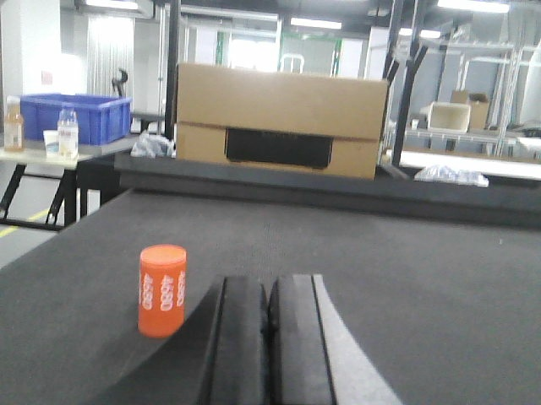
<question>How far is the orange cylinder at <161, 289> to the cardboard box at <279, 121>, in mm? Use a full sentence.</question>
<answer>In the real scene, the orange cylinder at <161, 289> and the cardboard box at <279, 121> are separated by 589 millimetres, point to point.</answer>
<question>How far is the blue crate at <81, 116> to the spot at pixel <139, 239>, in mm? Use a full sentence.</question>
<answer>In the real scene, the blue crate at <81, 116> and the spot at pixel <139, 239> are separated by 1010 millimetres, point to point.</answer>
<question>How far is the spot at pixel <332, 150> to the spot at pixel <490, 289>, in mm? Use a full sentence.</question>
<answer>In the real scene, the spot at pixel <332, 150> and the spot at pixel <490, 289> are separated by 441 millimetres, point to point.</answer>
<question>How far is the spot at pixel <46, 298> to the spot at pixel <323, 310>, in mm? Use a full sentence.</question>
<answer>In the real scene, the spot at pixel <46, 298> and the spot at pixel <323, 310> are separated by 464 millimetres, point to point.</answer>
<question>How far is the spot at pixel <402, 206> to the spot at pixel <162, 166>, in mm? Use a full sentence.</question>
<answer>In the real scene, the spot at pixel <402, 206> and the spot at pixel <162, 166> are separated by 537 millimetres, point to point.</answer>
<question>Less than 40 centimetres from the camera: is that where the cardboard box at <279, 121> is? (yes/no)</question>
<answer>no</answer>
